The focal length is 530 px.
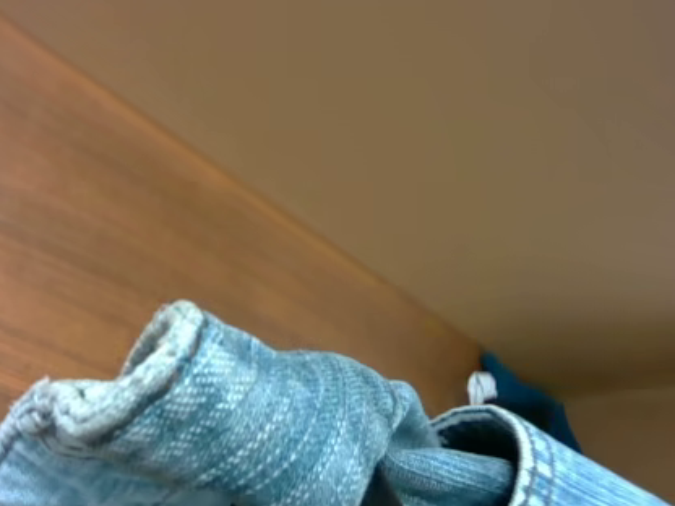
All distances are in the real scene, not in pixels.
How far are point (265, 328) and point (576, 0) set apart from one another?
0.478 m

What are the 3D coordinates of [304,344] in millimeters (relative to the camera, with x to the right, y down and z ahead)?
(-44, 121, 692)

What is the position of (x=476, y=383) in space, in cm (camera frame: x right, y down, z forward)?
(24.4, 23.1, 92.9)

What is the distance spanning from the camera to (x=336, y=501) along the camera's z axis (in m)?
0.065

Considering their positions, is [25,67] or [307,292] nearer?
[25,67]

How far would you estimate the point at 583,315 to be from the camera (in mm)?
872

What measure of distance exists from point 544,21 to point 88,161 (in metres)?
0.490

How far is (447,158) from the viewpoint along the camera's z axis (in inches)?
25.55

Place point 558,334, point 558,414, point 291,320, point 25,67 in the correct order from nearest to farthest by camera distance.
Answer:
point 25,67, point 291,320, point 558,334, point 558,414

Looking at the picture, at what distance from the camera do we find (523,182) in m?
0.665

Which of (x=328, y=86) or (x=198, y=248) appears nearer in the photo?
(x=328, y=86)

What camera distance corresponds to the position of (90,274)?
1.718 feet

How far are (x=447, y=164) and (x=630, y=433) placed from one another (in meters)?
0.692

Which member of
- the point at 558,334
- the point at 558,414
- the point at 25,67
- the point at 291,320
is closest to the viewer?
the point at 25,67

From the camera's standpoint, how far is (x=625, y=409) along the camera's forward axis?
101.4 centimetres

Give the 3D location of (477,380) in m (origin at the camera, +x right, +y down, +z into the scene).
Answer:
(0.248, 0.226, 0.933)

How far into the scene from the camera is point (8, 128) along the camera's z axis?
0.526m

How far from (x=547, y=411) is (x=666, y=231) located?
1.352 ft

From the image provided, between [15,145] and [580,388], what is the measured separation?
3.437 ft

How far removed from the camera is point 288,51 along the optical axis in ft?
1.841

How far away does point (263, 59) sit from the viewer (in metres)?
0.572

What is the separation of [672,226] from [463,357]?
40.0 cm

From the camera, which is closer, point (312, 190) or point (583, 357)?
point (312, 190)
